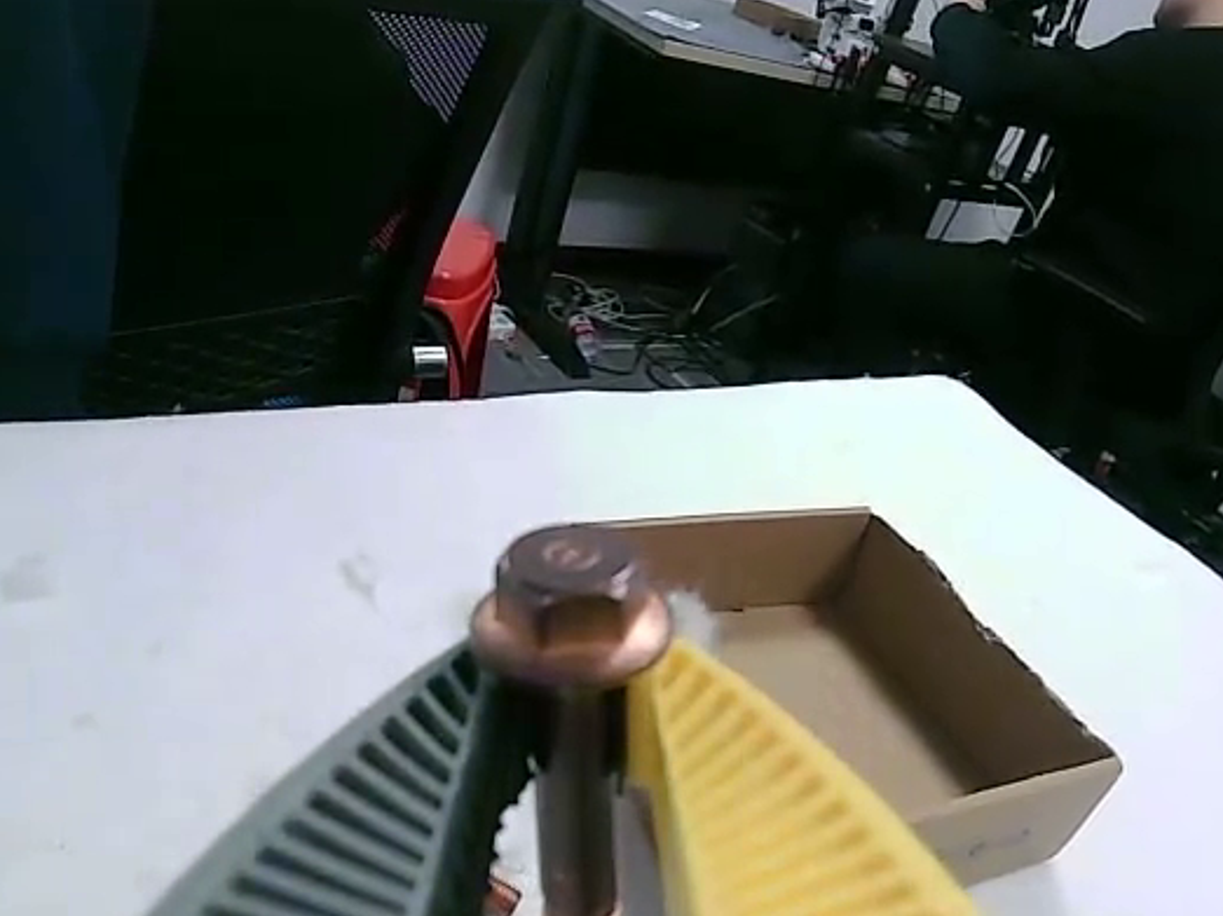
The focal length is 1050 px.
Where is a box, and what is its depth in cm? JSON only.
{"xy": [851, 631], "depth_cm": 45.5}
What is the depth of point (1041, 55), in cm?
160.6
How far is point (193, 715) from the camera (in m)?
0.328
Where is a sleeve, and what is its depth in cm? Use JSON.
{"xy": [1039, 87], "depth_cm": 159.8}
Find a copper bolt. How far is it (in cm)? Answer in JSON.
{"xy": [575, 621], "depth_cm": 11.0}
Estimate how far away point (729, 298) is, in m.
2.373
